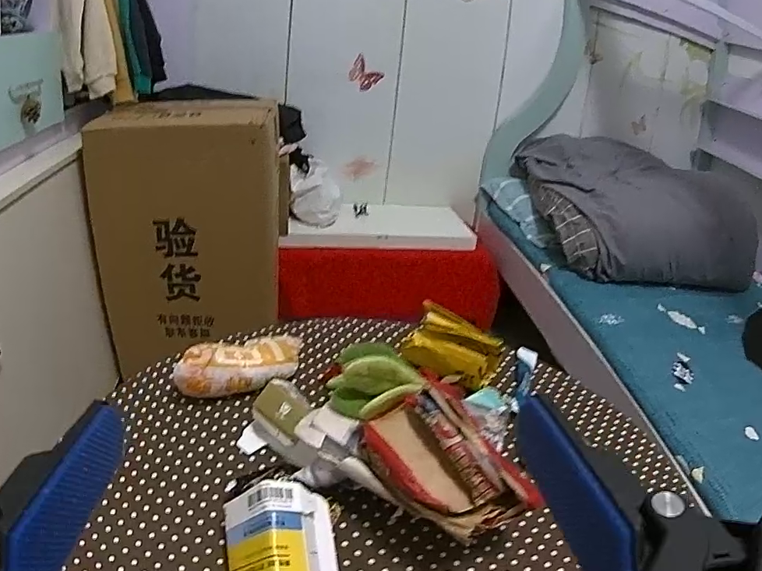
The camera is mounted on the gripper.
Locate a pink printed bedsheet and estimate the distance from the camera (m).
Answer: no pink printed bedsheet visible
Give a pixel on the tall cardboard box, and its distance along the optical axis in m.
Answer: (182, 221), 1.082 meters
In the real world, how wide is the orange snack bag at (237, 362), in m?
Answer: 0.047 meters
Find a gold wrapper and give the pixel.
Answer: (451, 343)
